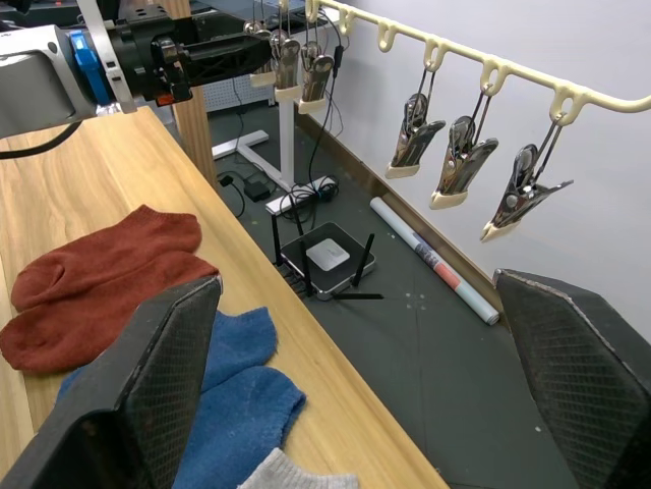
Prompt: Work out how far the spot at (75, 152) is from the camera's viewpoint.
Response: 0.57m

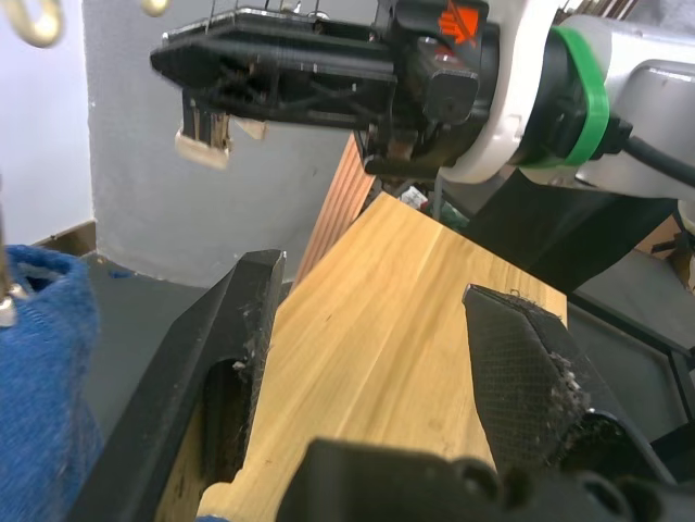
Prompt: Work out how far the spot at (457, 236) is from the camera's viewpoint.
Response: 0.57m

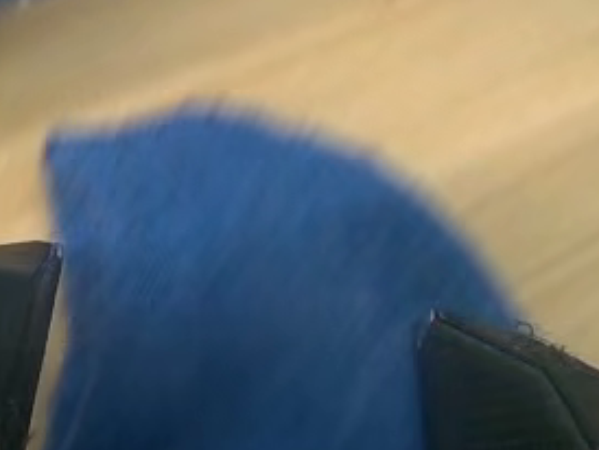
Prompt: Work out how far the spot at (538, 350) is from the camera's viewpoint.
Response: 0.09m

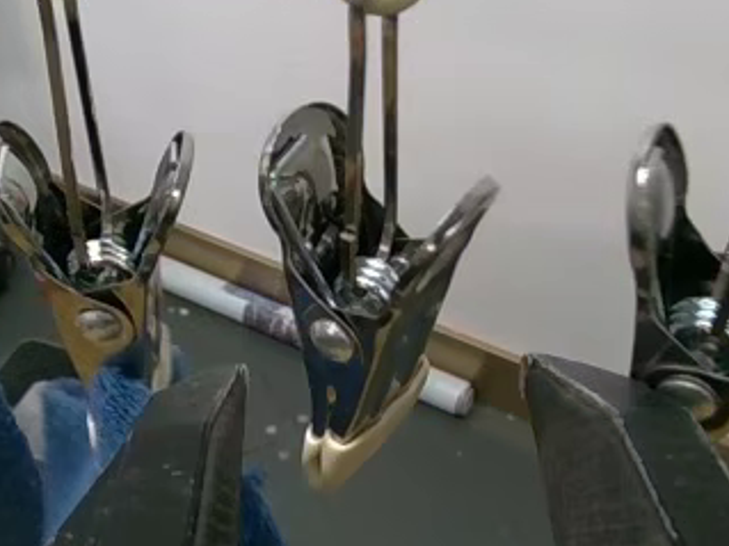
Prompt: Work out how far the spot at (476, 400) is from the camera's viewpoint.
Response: 1.25m

